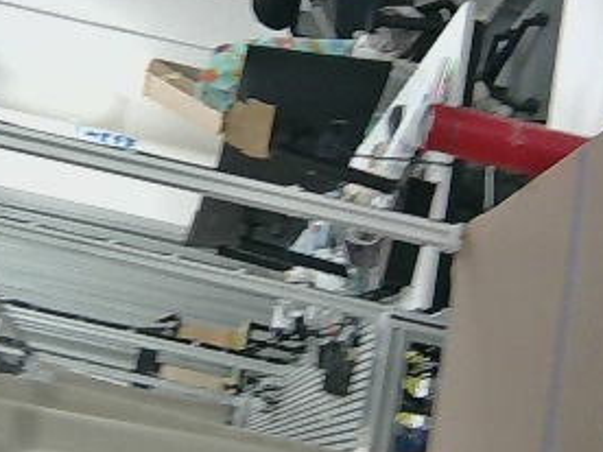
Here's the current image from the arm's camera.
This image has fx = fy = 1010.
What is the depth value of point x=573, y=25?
The camera sees point x=573, y=25 at a depth of 1.53 m.
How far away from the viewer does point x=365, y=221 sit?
Point x=365, y=221 sits 1.45 m from the camera.
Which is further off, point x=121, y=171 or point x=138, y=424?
Between point x=121, y=171 and point x=138, y=424, the greater distance from the camera belongs to point x=138, y=424.
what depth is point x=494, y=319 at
The camera sees point x=494, y=319 at a depth of 1.27 m.
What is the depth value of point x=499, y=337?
The distance from the camera to point x=499, y=337 comes out to 1.24 m.
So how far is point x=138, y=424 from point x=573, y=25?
distance from point x=138, y=424 to point x=573, y=25 is roughly 1.05 m
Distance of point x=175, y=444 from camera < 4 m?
yes
